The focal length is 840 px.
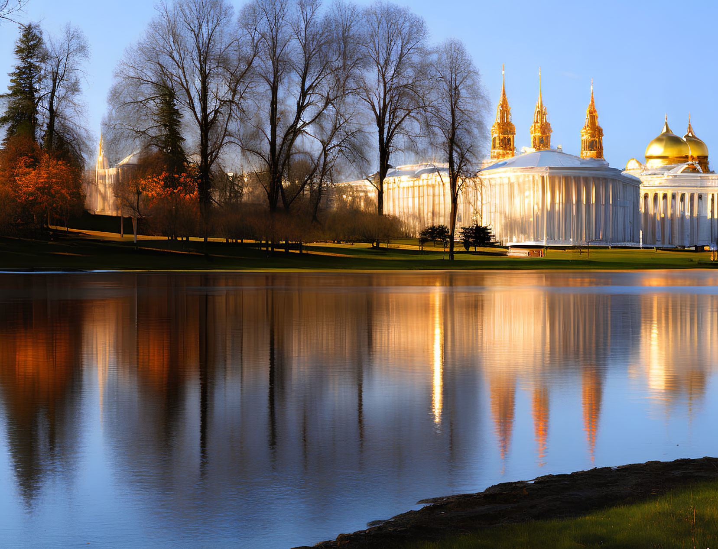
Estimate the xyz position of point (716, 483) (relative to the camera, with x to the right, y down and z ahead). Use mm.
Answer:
(2776, 1622, 6492)

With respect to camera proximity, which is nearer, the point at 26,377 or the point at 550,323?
the point at 26,377

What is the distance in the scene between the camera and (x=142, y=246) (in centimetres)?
6719

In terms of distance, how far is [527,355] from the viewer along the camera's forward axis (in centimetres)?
1495

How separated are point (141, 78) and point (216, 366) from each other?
44.6 meters

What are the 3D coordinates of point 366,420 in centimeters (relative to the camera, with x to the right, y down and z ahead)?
(9, 166, 953)

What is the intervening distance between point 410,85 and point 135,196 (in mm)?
30608

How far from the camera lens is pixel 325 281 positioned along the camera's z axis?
135 ft

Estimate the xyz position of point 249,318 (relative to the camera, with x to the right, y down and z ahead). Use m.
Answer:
(-2.80, 1.12, 21.45)

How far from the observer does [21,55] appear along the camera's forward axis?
65562 millimetres

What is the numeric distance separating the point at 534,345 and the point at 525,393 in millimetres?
5303

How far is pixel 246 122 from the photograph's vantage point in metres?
56.8

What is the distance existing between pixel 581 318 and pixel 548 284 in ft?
61.5

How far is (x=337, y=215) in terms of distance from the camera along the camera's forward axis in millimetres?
74500

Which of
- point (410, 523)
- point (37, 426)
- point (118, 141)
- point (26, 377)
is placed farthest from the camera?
point (118, 141)

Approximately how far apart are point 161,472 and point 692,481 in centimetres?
445

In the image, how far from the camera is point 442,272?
54906mm

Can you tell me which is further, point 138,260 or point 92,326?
point 138,260

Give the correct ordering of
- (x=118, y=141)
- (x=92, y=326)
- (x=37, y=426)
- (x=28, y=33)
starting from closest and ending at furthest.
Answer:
(x=37, y=426) → (x=92, y=326) → (x=118, y=141) → (x=28, y=33)

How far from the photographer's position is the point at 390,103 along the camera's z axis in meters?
65.6

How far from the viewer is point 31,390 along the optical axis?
11.4 m

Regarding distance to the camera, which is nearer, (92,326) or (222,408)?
(222,408)

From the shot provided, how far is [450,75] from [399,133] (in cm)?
594
